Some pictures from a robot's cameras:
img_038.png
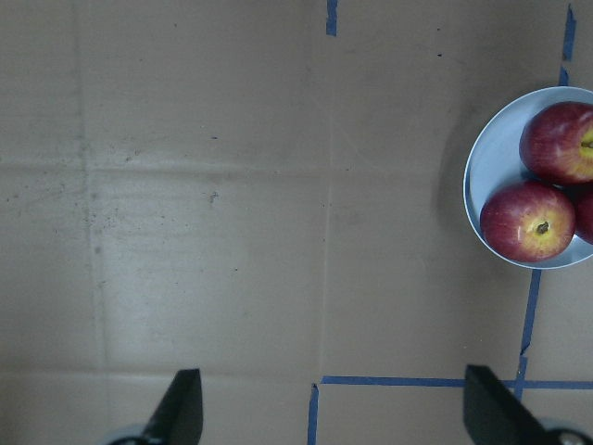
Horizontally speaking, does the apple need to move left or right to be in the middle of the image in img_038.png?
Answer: left
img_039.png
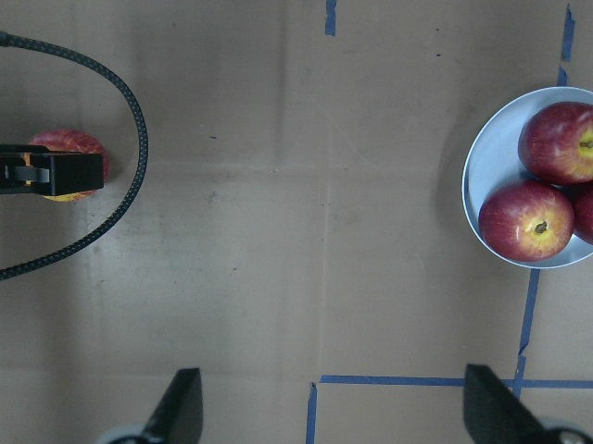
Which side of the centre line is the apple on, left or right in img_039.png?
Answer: right
